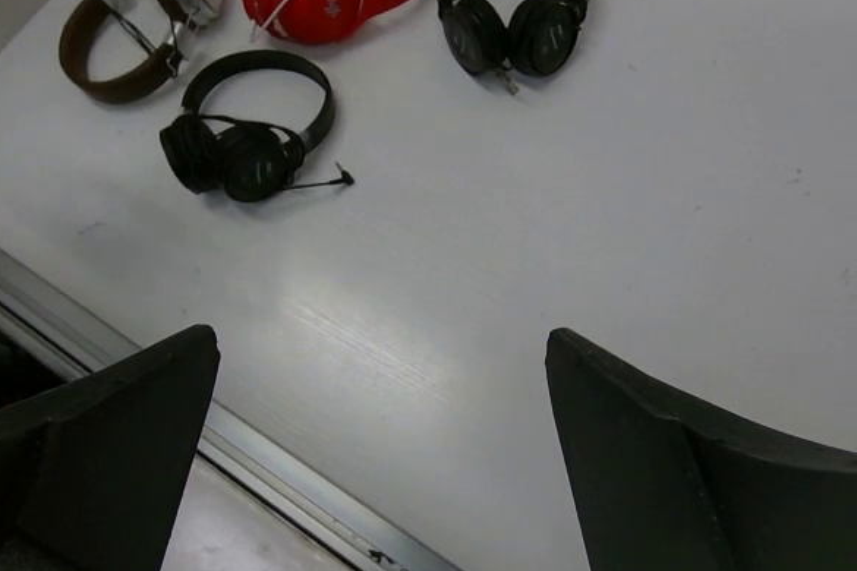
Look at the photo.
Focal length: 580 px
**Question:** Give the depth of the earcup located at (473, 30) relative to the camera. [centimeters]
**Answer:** 50.2 centimetres

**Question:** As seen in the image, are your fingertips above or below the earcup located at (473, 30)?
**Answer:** Below

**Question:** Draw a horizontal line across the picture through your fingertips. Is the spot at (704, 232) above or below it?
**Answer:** Above

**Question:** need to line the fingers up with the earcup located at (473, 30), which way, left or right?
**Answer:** Right

